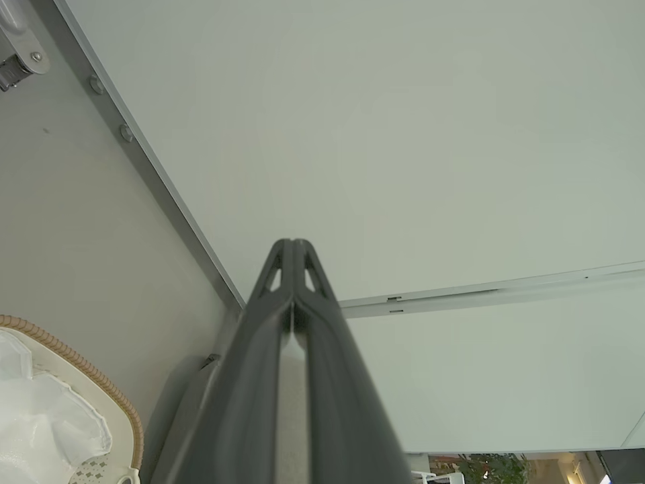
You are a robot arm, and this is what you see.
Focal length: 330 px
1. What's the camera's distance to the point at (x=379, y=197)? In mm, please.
Approximately 724 mm.
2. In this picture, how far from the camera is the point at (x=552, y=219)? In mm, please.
Approximately 735 mm.
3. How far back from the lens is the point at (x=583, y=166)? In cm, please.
Approximately 66.1 cm.
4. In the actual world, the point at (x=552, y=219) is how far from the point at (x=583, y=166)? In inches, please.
Approximately 4.7 in.
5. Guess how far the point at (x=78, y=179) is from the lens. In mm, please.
Approximately 567 mm.
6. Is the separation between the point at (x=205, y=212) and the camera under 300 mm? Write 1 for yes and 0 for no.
0
